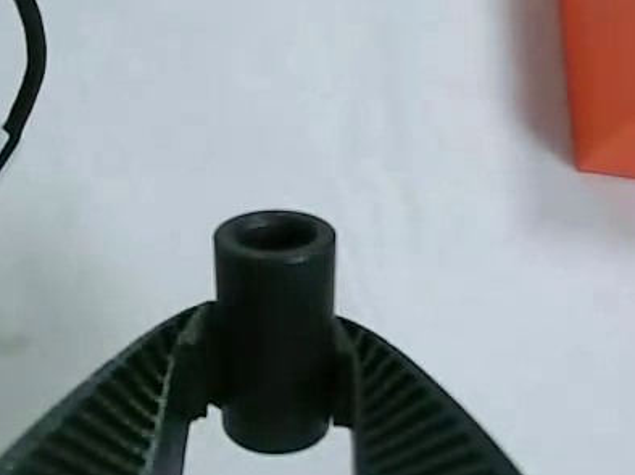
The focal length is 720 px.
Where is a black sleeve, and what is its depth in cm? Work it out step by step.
Position in the image: (276, 295)
Edge pixels: (275, 210), (275, 453)
Size in pixels = 453 − 210 = 243 px
Physical size ≈ 4.4 cm
Distance from the camera = focal length × physical size ÷ size in pixels = 720 × 4.4 ÷ 243 = 13.0 cm
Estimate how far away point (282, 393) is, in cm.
12.7
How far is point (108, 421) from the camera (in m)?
0.10
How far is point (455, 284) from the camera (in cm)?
22.5
